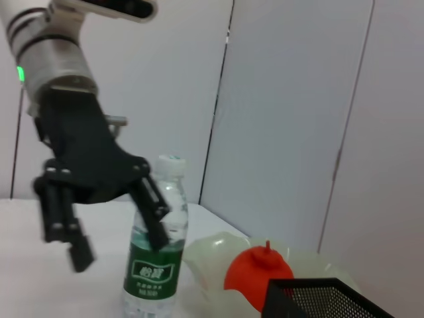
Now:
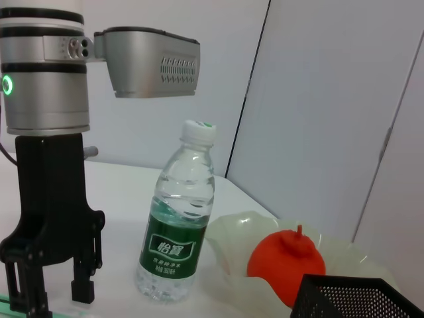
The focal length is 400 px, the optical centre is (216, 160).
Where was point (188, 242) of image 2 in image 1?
[167, 264]
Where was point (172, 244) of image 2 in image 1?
[153, 268]
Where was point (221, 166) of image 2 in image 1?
[194, 194]
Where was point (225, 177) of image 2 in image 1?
[199, 203]
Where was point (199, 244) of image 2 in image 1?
[178, 266]
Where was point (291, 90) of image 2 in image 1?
[252, 117]
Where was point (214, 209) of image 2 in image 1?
[189, 233]
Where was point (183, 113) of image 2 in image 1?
[154, 145]
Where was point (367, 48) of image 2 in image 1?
[313, 78]
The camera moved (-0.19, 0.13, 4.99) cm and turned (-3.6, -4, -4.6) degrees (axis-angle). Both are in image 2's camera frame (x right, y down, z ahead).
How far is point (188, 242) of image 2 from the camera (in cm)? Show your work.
Same point in image 1: (167, 264)
Lens distortion: small
With the camera's turn undone = (167, 264) rotated by (3.6, 4, 4.6) degrees = (189, 234)
Disparity in y = 234 - 242 = -8 px, too small to triangulate
Depth by eye ≈ 38.3 cm
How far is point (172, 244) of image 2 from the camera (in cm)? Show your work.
Same point in image 1: (153, 268)
Lens distortion: small
With the camera's turn undone = (153, 268) rotated by (3.6, 4, 4.6) degrees = (175, 236)
Disparity in y = 236 - 244 = -8 px, too small to triangulate
Depth by eye ≈ 38.0 cm
